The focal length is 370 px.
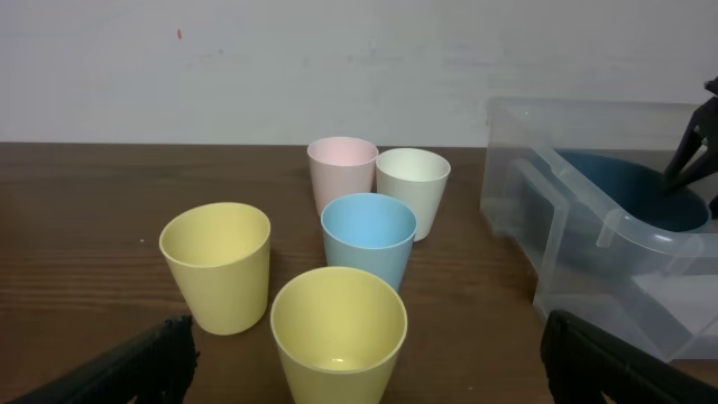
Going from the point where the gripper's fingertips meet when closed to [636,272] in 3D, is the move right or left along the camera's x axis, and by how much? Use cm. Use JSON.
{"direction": "right", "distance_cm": 17.9}

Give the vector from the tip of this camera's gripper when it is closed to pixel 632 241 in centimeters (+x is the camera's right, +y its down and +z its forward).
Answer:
(16.8, -1.0, 12.8)

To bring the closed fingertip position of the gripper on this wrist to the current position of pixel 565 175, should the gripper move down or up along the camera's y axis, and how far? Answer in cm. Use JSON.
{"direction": "up", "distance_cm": 5.5}

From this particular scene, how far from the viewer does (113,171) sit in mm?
504

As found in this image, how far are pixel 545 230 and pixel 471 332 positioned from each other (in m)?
0.116

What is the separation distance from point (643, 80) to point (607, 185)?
1.066 feet

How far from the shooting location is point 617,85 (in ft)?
1.876

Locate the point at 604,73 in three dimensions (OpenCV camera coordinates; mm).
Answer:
(376, -201, 560)

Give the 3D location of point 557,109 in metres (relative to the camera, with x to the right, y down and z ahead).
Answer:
(0.216, -0.104, 0.403)

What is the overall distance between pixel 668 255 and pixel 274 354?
0.266m

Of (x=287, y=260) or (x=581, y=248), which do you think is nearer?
(x=581, y=248)

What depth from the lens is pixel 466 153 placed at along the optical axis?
60.6cm

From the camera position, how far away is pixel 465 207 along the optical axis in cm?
46.5

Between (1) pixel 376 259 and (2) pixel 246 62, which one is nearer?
(1) pixel 376 259

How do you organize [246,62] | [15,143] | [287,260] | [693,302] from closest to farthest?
1. [693,302]
2. [287,260]
3. [246,62]
4. [15,143]

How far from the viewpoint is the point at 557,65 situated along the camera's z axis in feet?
1.805

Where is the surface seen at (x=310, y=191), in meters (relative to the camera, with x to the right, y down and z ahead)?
(-0.068, -0.015, 0.480)

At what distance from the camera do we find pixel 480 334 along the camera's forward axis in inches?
11.84

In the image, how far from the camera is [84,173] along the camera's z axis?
498 millimetres

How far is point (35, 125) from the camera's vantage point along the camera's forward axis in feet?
1.827

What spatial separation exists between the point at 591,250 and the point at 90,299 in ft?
1.347

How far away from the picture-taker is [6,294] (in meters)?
0.313

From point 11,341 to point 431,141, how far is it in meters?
0.548

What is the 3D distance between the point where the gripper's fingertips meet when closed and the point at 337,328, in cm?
17.0

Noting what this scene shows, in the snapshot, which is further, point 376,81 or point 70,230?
point 376,81

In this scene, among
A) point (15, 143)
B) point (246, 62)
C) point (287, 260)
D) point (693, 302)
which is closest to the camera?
point (693, 302)

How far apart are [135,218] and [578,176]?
1.467ft
